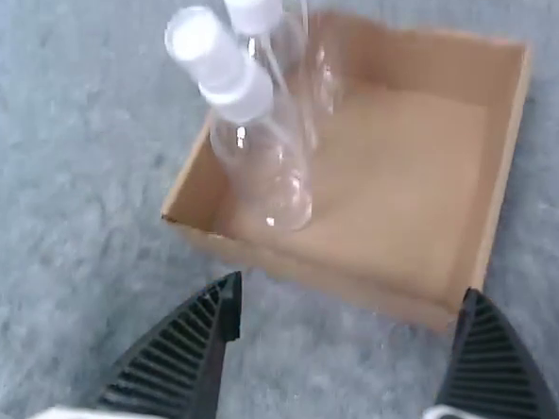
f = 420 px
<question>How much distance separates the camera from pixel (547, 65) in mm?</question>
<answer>About 293 millimeters.</answer>
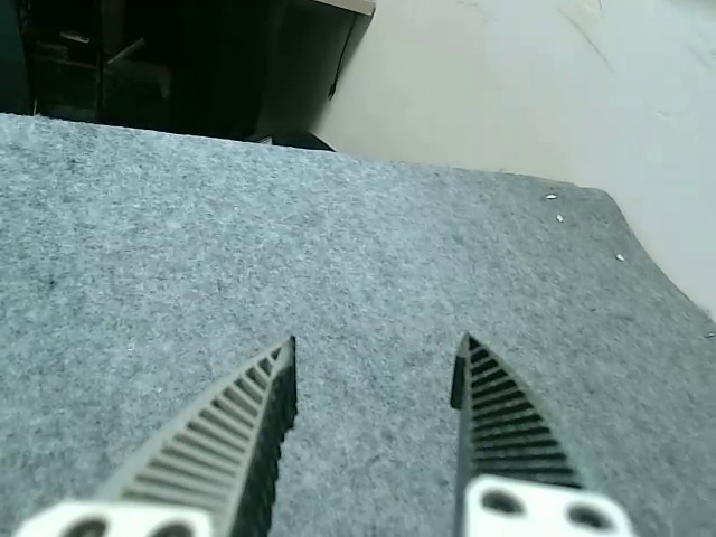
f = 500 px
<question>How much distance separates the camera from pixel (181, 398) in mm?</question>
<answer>About 207 millimeters.</answer>
